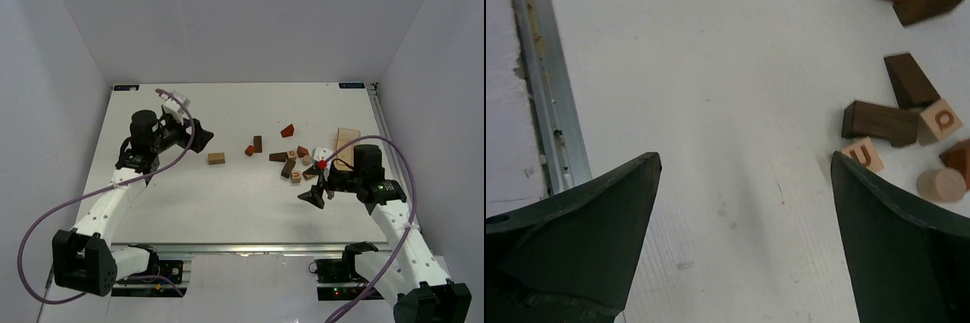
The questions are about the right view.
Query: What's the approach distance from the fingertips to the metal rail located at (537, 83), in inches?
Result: around 5.8 inches
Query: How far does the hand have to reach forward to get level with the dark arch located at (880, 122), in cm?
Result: around 10.5 centimeters
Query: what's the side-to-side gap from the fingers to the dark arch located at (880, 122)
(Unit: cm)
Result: right: 11.3 centimeters
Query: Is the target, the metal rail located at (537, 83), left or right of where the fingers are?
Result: left
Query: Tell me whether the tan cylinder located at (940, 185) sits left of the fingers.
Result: no
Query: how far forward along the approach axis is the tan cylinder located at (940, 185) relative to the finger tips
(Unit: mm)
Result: around 58 millimeters
